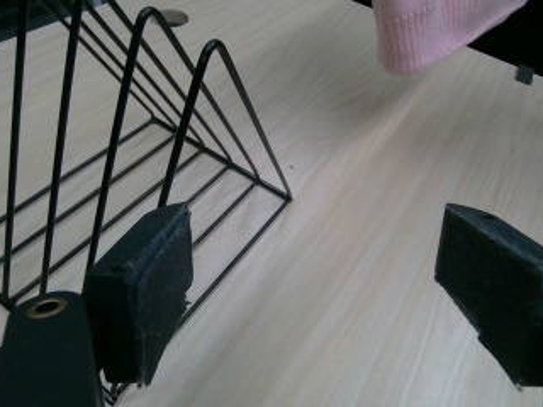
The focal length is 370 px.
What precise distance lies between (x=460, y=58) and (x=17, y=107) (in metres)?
0.53

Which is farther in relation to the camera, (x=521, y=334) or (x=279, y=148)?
(x=279, y=148)

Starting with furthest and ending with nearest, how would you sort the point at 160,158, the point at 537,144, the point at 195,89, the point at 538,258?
the point at 537,144, the point at 160,158, the point at 195,89, the point at 538,258

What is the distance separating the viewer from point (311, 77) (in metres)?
0.44

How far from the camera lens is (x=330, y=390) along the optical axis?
23.0cm

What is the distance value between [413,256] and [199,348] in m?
0.18

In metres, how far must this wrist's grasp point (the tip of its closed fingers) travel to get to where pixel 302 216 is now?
0.20

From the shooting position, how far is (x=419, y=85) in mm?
449

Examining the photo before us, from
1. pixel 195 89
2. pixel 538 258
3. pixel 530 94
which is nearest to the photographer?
pixel 538 258

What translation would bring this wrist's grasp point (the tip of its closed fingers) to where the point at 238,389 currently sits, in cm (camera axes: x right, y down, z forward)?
(-3.4, 10.6, 11.3)

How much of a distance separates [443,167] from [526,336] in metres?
0.33

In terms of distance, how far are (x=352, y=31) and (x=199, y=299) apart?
439 millimetres

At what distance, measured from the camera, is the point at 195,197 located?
0.31 meters

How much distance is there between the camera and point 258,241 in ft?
0.95

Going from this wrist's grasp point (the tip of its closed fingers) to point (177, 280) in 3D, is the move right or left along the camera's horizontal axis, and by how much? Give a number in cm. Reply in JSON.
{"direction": "left", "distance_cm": 3.5}

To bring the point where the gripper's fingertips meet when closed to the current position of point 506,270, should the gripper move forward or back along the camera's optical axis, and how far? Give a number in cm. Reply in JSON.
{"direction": "back", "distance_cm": 3.9}

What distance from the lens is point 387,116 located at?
0.41 m

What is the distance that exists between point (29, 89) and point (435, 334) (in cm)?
43.4

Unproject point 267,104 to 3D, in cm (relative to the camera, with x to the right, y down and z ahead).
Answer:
(-0.4, -10.7, 39.9)

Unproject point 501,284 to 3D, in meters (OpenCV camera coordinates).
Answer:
(0.048, 0.017, 0.075)

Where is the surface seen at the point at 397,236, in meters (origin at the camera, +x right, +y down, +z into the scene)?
(0.106, 0.028, 0.306)

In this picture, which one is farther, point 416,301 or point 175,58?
point 175,58

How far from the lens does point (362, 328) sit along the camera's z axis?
0.839 ft

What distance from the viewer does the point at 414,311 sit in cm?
26.6

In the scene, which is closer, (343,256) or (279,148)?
(343,256)

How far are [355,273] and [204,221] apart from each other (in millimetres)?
126

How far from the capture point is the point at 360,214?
1.038 ft
